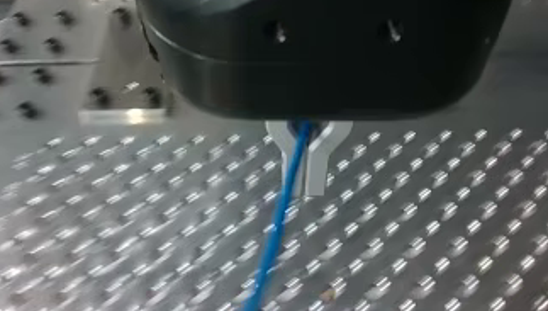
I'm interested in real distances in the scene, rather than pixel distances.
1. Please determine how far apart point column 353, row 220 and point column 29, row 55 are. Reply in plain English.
Straight line: 9.3 inches.
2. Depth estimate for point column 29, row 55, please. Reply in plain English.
Somewhere near 13.3 inches.
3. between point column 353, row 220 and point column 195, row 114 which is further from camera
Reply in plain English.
Point column 195, row 114 is further away.
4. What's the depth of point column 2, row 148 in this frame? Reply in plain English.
Around 11.3 inches.
